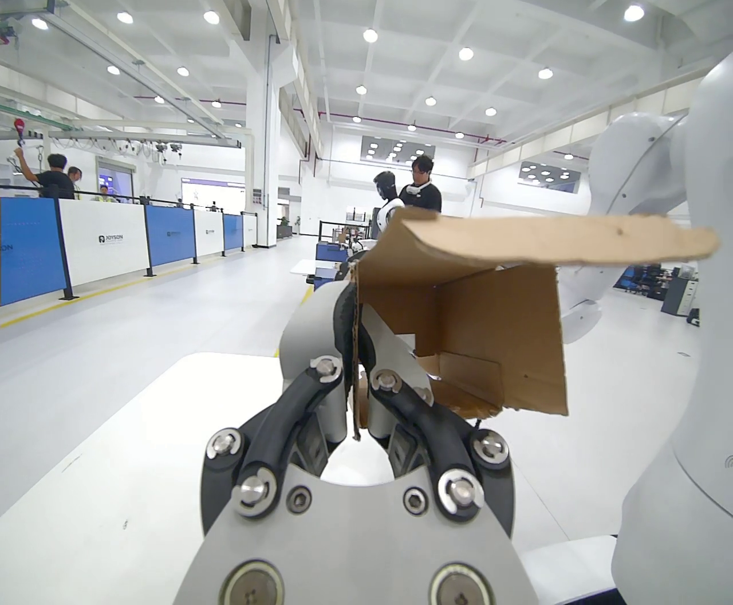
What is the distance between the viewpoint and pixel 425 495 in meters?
0.061

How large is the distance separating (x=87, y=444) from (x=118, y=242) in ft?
12.888

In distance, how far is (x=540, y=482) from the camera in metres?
1.204

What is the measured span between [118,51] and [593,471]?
7.003 m

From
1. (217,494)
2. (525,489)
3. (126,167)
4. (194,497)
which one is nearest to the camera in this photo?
(217,494)

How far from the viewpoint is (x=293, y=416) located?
7.7cm

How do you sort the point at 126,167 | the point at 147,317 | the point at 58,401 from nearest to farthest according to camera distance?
the point at 58,401 → the point at 147,317 → the point at 126,167

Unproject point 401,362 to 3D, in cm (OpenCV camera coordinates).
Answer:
(1.6, 1.9, 9.9)

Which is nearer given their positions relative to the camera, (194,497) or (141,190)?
(194,497)

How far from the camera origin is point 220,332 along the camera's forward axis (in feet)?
7.654

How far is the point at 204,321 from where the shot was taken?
2.529 metres

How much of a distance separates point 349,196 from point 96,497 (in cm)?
781.2

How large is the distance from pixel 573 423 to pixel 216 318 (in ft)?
9.663

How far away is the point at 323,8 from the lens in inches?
157.27

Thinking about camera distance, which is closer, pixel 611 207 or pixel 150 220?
pixel 611 207

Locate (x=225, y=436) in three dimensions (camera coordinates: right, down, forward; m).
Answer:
(-0.037, 0.035, 0.075)

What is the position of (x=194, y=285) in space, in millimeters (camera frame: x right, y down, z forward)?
(-2167, -325, 3616)

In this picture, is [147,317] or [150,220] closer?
[147,317]

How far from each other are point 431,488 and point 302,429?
1.47 inches

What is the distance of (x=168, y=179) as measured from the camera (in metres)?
6.174

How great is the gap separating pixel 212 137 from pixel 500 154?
22.769 ft

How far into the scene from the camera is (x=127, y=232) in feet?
10.892

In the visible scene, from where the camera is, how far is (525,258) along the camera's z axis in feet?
0.200
